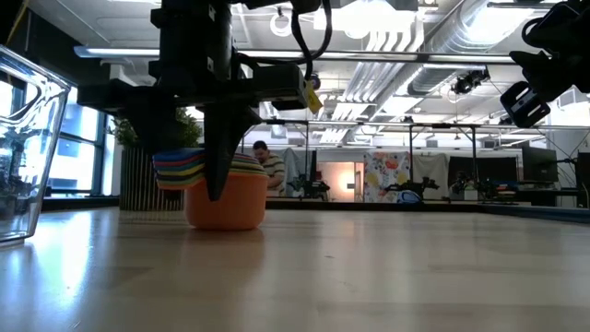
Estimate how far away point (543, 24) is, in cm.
36.9
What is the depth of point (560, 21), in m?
0.354
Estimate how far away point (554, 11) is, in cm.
35.6
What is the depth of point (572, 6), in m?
0.341
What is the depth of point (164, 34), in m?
0.231
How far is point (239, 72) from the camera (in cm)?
27.0
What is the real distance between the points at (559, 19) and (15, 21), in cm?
65.7
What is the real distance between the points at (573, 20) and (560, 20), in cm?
5.2
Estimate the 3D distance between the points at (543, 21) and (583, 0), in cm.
3.7
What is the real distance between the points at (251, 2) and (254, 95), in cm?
7.6
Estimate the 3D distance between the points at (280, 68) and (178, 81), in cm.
10.2
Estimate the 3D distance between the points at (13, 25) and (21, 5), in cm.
2.6
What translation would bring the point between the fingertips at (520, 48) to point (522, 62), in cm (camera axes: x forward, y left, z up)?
0.6, -0.6, -1.2
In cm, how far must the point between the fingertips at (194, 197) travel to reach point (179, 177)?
2.3
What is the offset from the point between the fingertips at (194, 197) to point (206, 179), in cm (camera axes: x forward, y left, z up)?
-1.2, -1.4, 1.5
